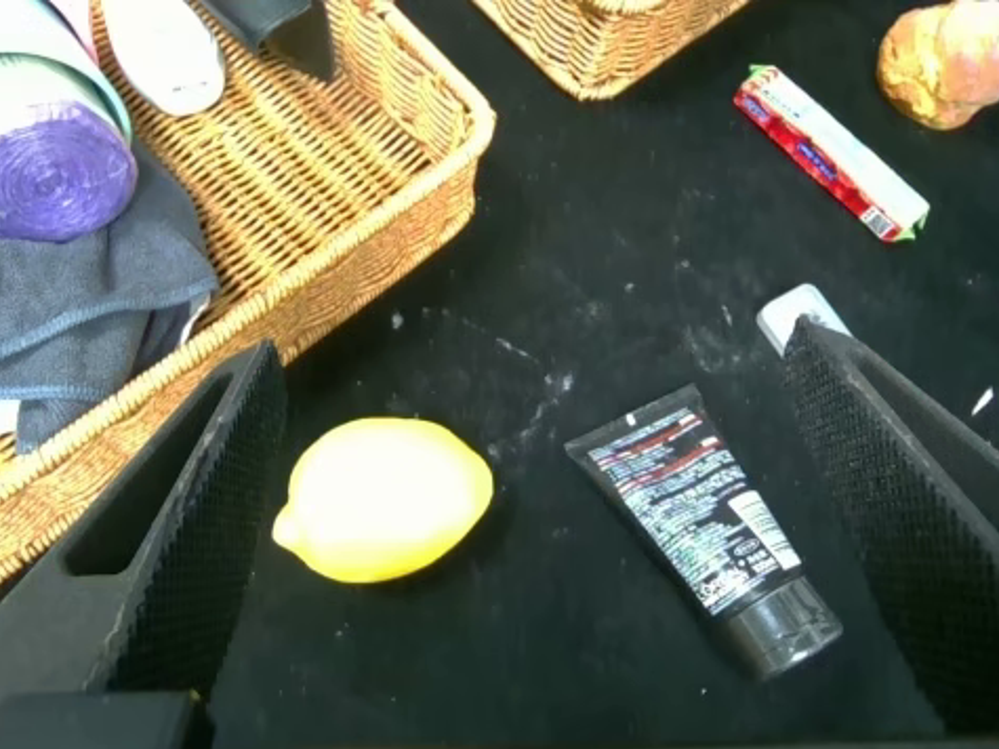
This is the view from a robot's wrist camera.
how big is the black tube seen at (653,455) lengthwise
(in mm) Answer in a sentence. The estimated length of the black tube seen at (653,455) is 128 mm.
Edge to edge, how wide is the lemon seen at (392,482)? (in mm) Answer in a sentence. To fit around the lemon seen at (392,482), the fingers should spread 67 mm.
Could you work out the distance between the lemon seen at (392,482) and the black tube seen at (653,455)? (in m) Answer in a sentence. The real-world distance between the lemon seen at (392,482) and the black tube seen at (653,455) is approximately 0.130 m.
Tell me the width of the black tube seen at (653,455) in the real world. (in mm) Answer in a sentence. A grasp on the black tube seen at (653,455) requires a jaw opening of about 51 mm.
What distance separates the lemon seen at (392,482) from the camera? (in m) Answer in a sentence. The distance from the camera to the lemon seen at (392,482) is 0.261 m.
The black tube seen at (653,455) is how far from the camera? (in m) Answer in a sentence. The black tube seen at (653,455) appears at a camera distance of 0.321 m.
